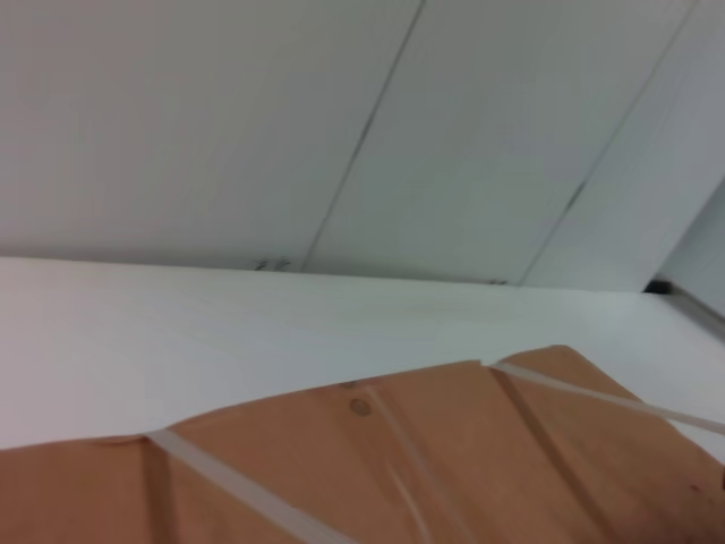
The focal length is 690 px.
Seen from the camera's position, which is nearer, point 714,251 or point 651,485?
point 651,485

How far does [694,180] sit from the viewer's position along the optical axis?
115.2cm

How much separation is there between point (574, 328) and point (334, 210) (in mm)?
449

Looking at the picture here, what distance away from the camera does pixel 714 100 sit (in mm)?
1029

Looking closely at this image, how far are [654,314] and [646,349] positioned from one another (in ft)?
0.643

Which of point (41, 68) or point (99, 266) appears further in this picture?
point (99, 266)

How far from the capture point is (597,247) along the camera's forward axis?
113.6cm

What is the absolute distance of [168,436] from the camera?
0.503m

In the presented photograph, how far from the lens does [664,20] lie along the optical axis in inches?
33.99

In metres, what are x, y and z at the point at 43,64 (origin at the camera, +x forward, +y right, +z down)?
(0.560, -0.250, -0.170)

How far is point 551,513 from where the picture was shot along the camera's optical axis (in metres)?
0.577

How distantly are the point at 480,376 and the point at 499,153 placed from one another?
0.297 metres

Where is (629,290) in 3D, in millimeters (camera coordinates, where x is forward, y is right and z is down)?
(1294, 510, 29)

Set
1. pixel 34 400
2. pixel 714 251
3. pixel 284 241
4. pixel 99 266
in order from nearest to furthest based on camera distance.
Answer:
1. pixel 34 400
2. pixel 99 266
3. pixel 284 241
4. pixel 714 251

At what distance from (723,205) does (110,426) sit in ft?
3.700

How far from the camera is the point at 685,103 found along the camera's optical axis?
3.266ft

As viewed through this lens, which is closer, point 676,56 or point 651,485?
point 651,485

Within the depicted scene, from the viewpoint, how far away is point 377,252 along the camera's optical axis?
0.895 meters

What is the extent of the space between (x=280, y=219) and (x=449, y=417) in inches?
11.53

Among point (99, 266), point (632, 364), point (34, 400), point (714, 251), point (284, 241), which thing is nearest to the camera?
point (34, 400)

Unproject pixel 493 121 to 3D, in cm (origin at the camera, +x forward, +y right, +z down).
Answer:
(83.7, 16.7, -18.5)

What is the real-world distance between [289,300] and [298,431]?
23.8 centimetres

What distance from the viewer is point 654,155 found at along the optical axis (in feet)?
3.416
